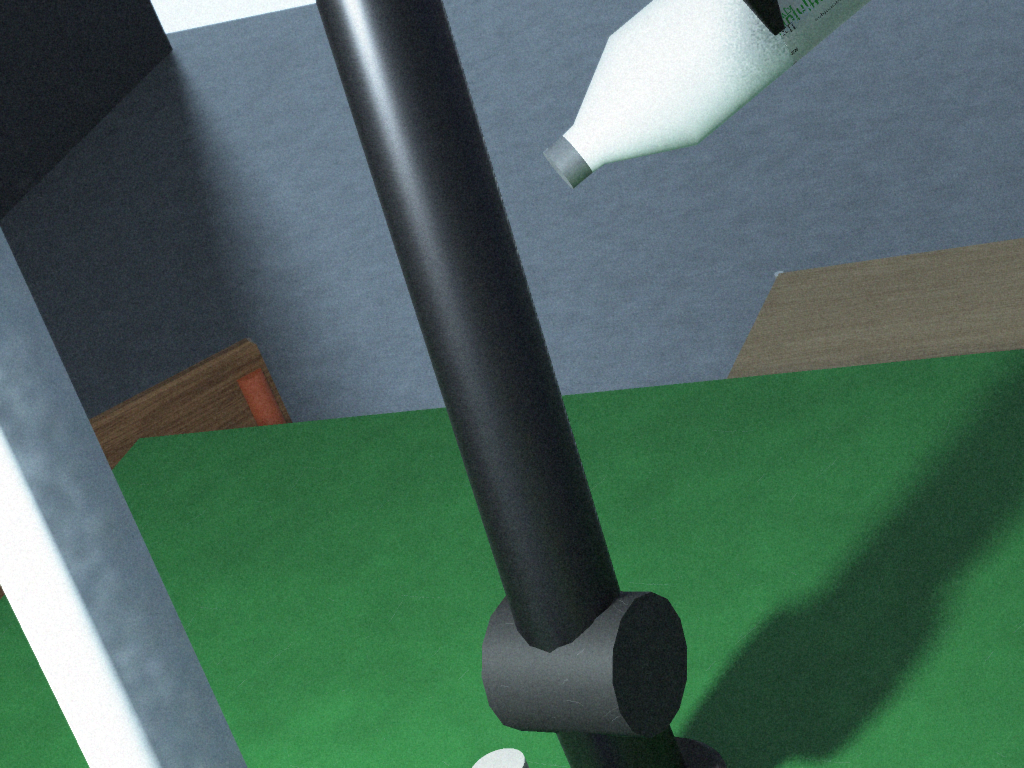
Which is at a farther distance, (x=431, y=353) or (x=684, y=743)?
(x=684, y=743)

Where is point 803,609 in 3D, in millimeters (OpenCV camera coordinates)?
(187, 145, 1556)

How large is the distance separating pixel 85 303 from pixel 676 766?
12.865ft

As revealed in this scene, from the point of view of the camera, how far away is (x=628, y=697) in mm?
1309

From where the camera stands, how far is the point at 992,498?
62.53 inches

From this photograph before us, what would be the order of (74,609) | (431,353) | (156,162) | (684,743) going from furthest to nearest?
(156,162)
(684,743)
(431,353)
(74,609)

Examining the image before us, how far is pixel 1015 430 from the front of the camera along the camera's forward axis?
1649mm

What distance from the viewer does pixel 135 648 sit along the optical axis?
96.5 cm

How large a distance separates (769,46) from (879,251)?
2.608 m

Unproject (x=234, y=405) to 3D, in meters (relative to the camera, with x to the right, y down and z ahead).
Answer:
(-0.285, 0.022, 2.492)

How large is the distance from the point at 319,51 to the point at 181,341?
58.70 inches

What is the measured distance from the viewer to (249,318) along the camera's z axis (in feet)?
15.631

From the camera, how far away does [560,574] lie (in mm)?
1301

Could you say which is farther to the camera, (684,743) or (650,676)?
(684,743)

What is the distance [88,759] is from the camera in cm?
99.3

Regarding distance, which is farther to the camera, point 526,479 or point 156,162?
point 156,162

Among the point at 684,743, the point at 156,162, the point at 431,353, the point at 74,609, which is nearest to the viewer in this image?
the point at 74,609

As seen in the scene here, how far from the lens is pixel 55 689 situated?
0.979 metres

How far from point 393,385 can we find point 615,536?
2.584m

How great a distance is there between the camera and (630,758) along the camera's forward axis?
134.8cm

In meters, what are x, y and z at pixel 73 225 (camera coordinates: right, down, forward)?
(-1.011, -0.365, 5.595)

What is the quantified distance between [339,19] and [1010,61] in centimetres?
351.8

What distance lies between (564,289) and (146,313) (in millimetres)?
1038
